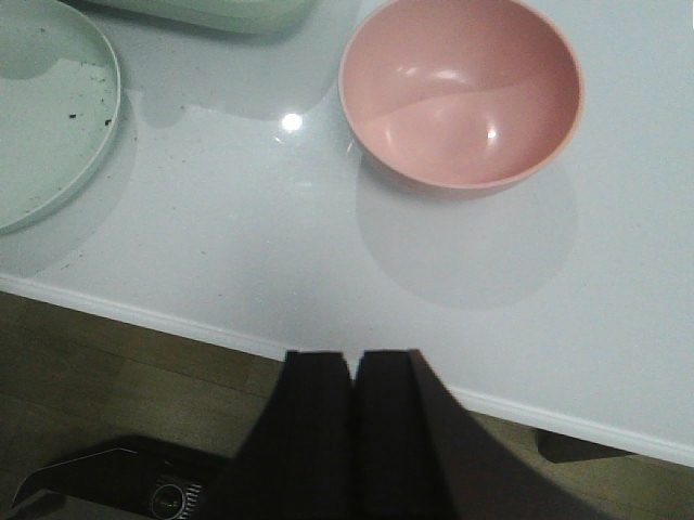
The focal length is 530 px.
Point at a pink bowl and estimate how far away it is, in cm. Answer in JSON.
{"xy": [461, 91], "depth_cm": 34.8}
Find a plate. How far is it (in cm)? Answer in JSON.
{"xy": [59, 64], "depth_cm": 36.6}
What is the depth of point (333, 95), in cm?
36.4
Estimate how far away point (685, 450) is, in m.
0.288
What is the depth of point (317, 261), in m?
0.322
